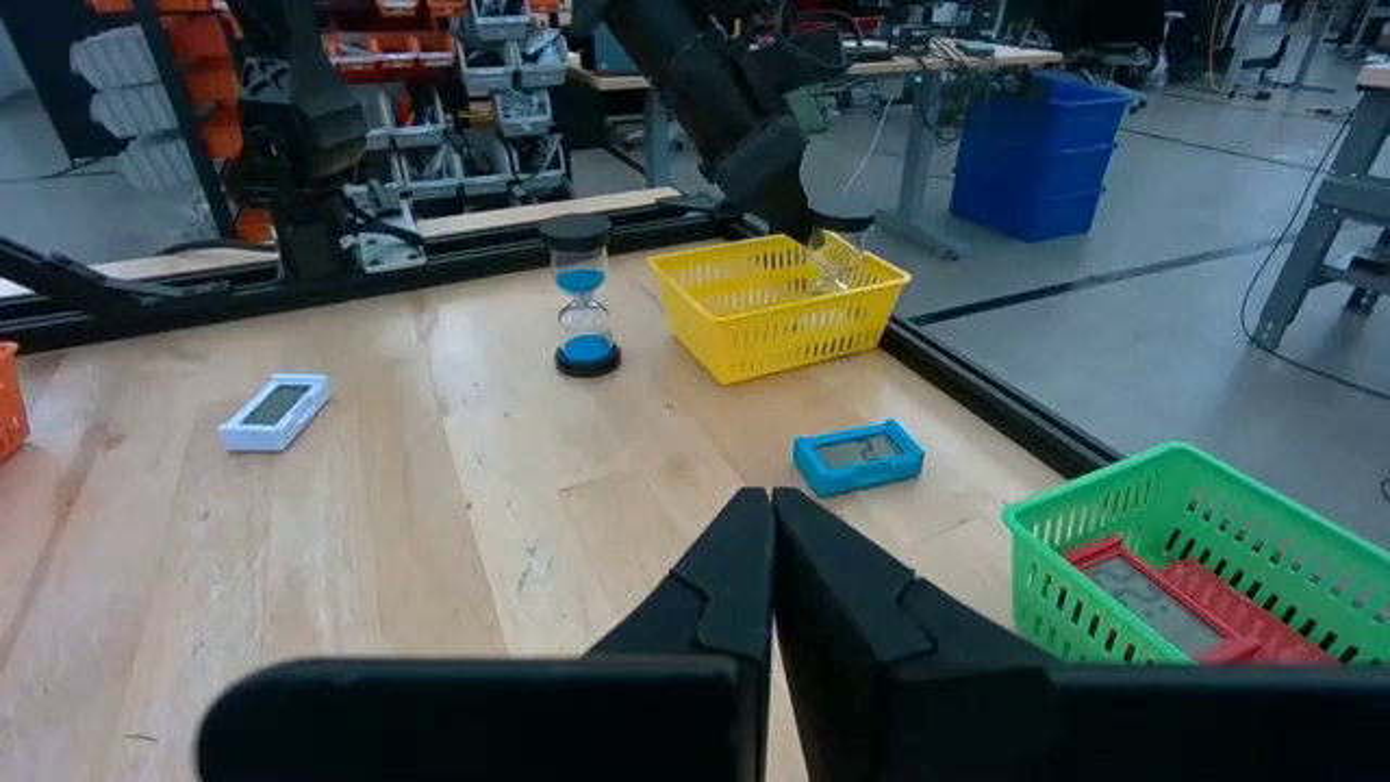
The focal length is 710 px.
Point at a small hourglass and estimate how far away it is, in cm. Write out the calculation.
Location: (576, 235)
Edges: (575, 215), (586, 377)
Apparent size = √((586 - 575)² + (377 - 215)²) = 162 px
Actual size ≈ 10.6 cm
Depth = focal length × actual size / apparent size = 710 × 10.6 / 162 = 46.5 cm
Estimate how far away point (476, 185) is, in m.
1.984
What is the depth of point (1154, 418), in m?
1.773
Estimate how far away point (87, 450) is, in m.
0.406
